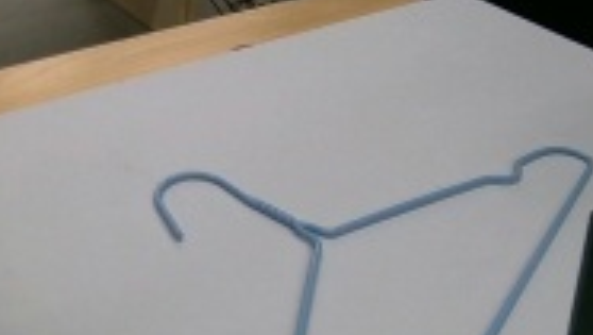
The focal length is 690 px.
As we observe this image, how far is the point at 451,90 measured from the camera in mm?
559

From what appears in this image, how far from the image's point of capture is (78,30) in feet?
6.021

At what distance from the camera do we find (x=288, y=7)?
0.685 meters

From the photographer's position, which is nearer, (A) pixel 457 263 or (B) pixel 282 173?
(A) pixel 457 263

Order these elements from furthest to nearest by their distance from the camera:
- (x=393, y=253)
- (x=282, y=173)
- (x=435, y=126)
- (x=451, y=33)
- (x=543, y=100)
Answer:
(x=451, y=33) → (x=543, y=100) → (x=435, y=126) → (x=282, y=173) → (x=393, y=253)

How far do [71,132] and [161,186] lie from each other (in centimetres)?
8.2

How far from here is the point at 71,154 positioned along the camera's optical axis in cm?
42.3

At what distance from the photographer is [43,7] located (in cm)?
191.2

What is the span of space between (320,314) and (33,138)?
0.219 meters

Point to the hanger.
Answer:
(403, 311)

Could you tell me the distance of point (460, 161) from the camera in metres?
0.480

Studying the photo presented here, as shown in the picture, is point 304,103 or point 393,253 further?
point 304,103

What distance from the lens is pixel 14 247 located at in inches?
13.78

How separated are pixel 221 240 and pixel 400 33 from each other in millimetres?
328

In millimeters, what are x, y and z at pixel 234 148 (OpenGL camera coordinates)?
(-42, 12, -454)

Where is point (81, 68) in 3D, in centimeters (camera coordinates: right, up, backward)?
(-17.5, 8.0, -54.6)

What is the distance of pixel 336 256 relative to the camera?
385mm

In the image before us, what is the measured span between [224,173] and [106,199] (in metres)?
0.077
